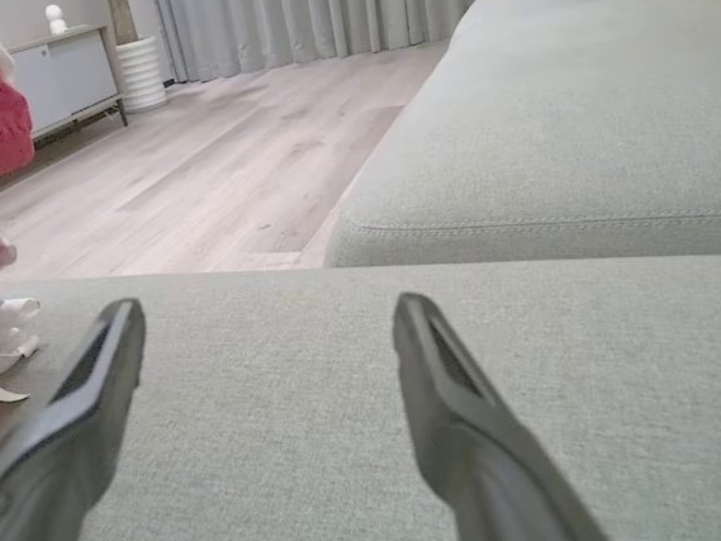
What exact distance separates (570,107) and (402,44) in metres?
3.140

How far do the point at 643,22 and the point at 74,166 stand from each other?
216.7cm

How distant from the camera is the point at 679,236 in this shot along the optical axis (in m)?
0.516

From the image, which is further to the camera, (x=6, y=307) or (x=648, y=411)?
(x=6, y=307)

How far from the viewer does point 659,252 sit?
20.50 inches

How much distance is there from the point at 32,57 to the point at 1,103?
2.511 m

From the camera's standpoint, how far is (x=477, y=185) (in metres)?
0.588

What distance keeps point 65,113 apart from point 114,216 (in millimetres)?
1107

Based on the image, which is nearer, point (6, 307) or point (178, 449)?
point (178, 449)

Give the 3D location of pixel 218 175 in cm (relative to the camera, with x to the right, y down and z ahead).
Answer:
(-45.7, -30.7, 197.0)

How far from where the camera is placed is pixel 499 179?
1.933 ft

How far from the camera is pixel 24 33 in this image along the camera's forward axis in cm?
276.6

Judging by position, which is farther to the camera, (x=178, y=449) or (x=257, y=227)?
(x=257, y=227)

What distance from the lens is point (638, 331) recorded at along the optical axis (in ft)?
1.017

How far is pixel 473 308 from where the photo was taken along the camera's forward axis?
0.348m

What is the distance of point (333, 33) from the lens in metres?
3.678

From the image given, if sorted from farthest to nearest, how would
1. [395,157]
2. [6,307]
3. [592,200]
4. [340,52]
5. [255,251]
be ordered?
[340,52]
[255,251]
[395,157]
[592,200]
[6,307]

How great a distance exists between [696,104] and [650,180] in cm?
15.2

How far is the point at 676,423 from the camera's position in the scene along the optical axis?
250mm

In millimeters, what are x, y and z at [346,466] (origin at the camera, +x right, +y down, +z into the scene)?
(-6, 77, 246)

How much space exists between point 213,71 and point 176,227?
2621 millimetres

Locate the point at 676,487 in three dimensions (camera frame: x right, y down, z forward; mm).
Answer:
(103, 72, 223)

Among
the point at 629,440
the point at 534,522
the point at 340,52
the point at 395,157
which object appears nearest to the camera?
the point at 534,522
